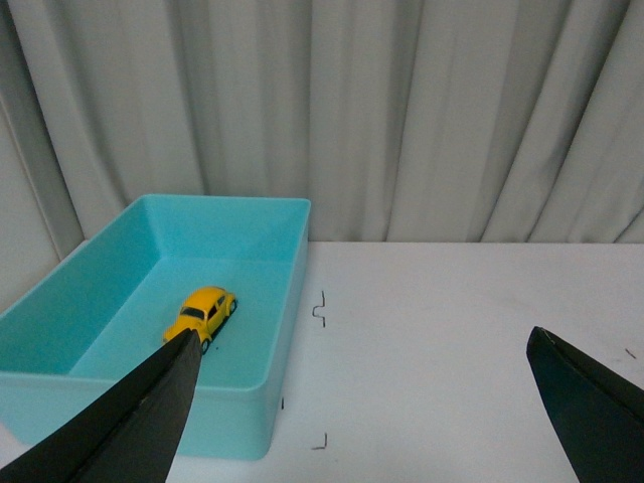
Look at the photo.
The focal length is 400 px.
[request] teleop check: sideways distance from claw to the yellow beetle toy at [200, 314]? Use cm. Positive means left.
[reply] 13.3
[request] How far past the fingertips, in the pointing direction, is the yellow beetle toy at [200, 314]? Use cm.
[reply] 24.8
